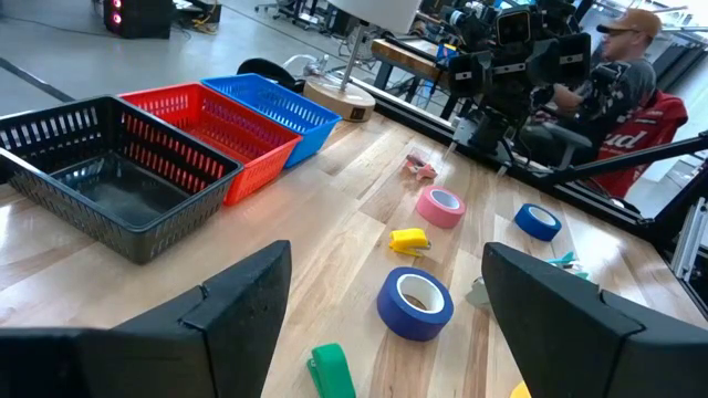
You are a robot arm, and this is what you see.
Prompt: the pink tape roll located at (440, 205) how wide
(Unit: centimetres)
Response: 5.8 centimetres

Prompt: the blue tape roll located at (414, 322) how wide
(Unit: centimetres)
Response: 5.9 centimetres

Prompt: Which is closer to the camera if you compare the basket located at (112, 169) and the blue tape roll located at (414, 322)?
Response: the blue tape roll

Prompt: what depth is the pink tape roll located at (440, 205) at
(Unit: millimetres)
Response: 456 millimetres

